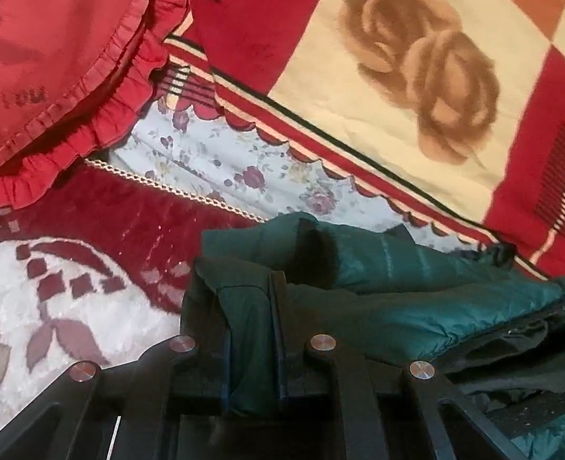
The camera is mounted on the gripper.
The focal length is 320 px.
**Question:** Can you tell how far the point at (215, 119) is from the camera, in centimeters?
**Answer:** 30.5 cm.

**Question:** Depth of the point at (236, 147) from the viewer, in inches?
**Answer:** 12.4 in.

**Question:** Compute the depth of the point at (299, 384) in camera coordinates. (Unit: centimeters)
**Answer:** 7.2 cm.

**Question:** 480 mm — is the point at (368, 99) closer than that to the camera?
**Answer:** Yes.

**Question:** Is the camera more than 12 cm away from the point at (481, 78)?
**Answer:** Yes.

